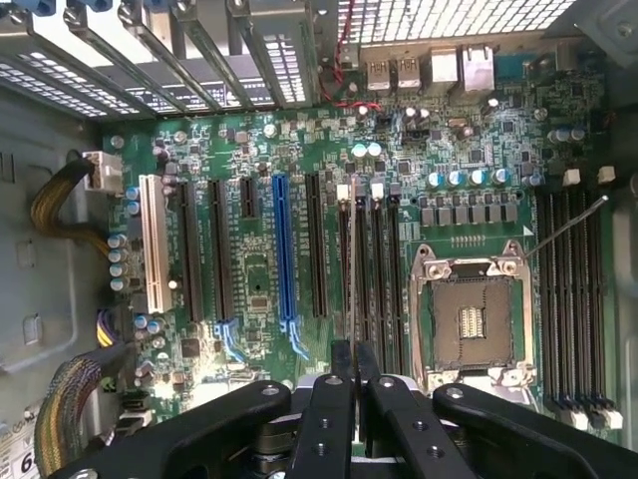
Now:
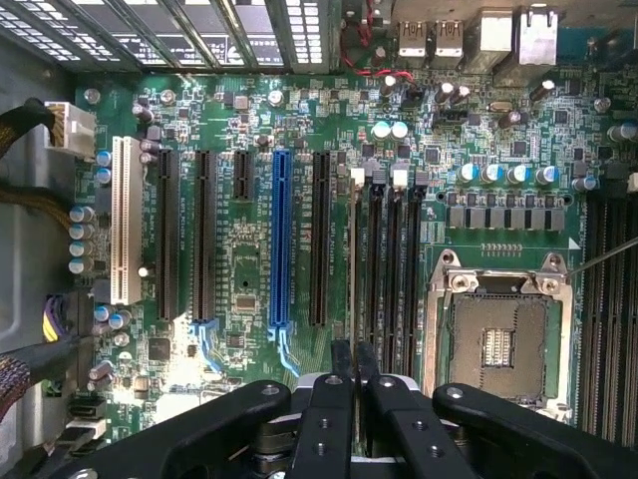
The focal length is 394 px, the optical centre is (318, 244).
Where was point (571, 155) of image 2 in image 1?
[519, 157]
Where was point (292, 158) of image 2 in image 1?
[288, 179]
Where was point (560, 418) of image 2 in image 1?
[528, 377]
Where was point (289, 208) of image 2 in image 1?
[289, 221]
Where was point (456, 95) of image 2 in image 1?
[418, 116]
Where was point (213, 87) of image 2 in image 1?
[217, 126]
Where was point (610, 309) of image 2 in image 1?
[561, 283]
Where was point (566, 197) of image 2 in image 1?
[518, 192]
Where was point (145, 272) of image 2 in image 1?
[174, 285]
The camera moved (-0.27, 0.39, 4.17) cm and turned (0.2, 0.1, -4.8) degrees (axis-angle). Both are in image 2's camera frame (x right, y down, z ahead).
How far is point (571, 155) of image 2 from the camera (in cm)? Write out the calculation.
Match in image 1: (519, 157)
Lens distortion: small
With the camera's turn undone = (519, 157) rotated by (-0.2, -0.1, 4.8) degrees = (525, 176)
Disparity in x = 525 - 571 = -46 px
Pixels from centre = 525 - 318 = 207 px
Depth = (focal length × move right - pixels from centre × move ahead) / disparity = (394 × (-0.27) - 207 × 4.17) / (-46) = (-106.38 - 863.19) / (-46) = -969.57 / (-46) = 21.1 cm
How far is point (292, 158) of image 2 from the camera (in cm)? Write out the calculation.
Match in image 1: (288, 179)
Lens distortion: small
With the camera's turn undone = (288, 179) rotated by (-0.2, -0.1, 4.8) degrees = (293, 178)
Disparity in y = 178 - 158 = 20 px
Pixels from centre = 178 - 244 = -66 px
Depth = (focal length × move down - pixels from centre × move ahead) / disparity = (394 × 0.39 - (-66) × 4.17) / 20 = (153.66 - (-275.22)) / 20 = 428.88 / 20 = 21.4 cm
